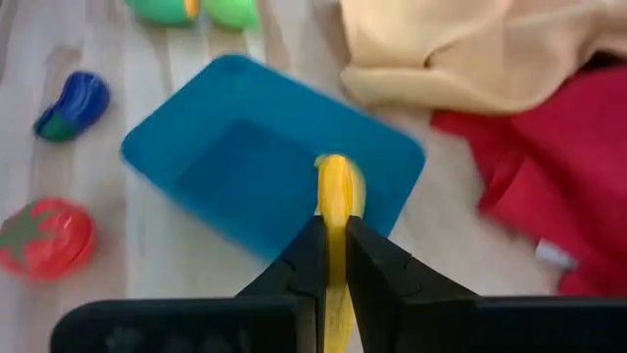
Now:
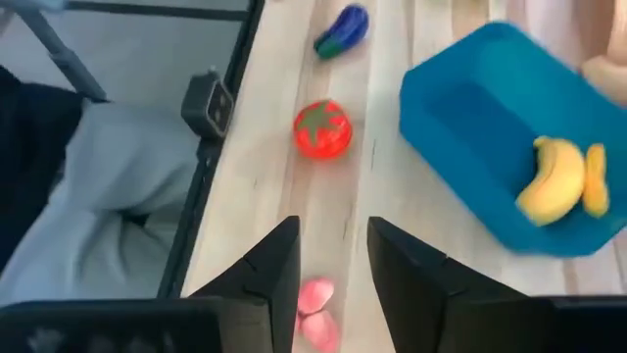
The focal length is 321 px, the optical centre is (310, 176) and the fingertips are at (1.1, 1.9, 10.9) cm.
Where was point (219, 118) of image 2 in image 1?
out of view
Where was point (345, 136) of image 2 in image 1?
[79, 236]
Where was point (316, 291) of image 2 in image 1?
out of view
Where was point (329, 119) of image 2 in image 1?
[40, 225]
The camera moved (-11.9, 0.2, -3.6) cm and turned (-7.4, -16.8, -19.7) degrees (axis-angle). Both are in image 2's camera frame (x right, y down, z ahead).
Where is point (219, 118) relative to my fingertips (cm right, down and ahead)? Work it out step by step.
Same point in image 1: out of view, so can't triangulate
Estimated depth ≈ 30.7 cm
Right of the camera = (x - centre x) · depth / focal length = (219 - 310) · 30.7 / 321 = -8.7 cm
Down from the camera = (y - centre y) · depth / focal length = (118 - 176) · 30.7 / 321 = -5.5 cm
Offset = (right, down, depth) - fingertips = (-8.7, -5.5, 30.7) - (1.1, 1.9, 10.9) = (-9.8, -7.4, 19.8) cm
Between the fingers? no
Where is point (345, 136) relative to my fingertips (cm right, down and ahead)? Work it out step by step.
Same point in image 1: (79, 236)
Lens distortion: small
With the camera's turn undone = (79, 236) rotated by (7.4, 16.8, 19.7) degrees = (200, 134)
Shift in x = 200 - 345 = -145 px
Pixels from centre = 200 - 310 = -110 px
Depth = (focal length · move right - pixels from centre · move ahead) / shift = (321 · (-11.9) - (-110) · (-3.6)) / (-145) = (-3819.9 - 396) / (-145) = -4215.9 / (-145) = 29.1 cm
Right of the camera = (x - centre x) · depth / focal length = (345 - 310) · 29.1 / 321 = 3.2 cm
Down from the camera = (y - centre y) · depth / focal length = (136 - 176) · 29.1 / 321 = -3.6 cm
Offset = (right, down, depth) - fingertips = (3.2, -3.6, 29.1) - (1.1, 1.9, 10.9) = (2.1, -5.5, 18.2) cm
Between the fingers? no
